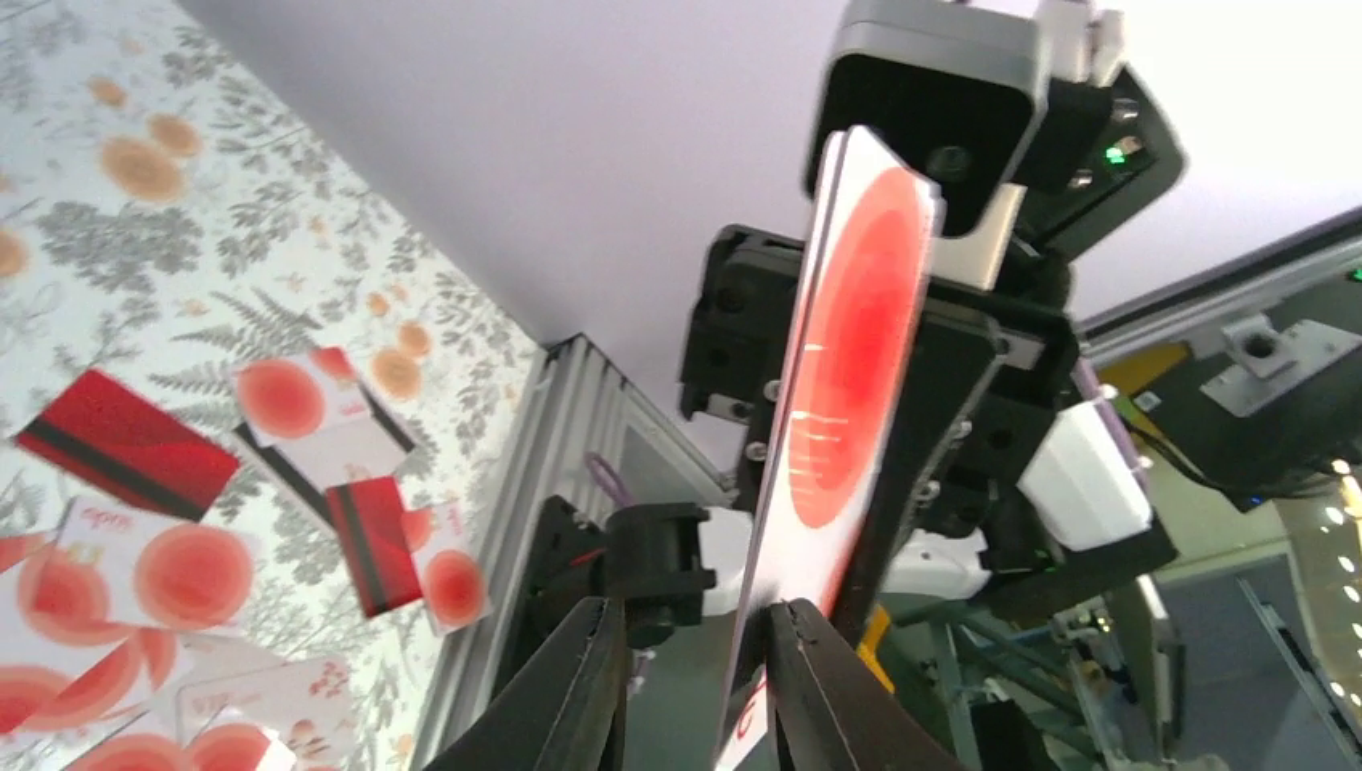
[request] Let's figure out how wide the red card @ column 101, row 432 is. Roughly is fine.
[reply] Approx. 5 cm.
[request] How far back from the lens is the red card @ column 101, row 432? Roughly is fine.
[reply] Approx. 34 cm.
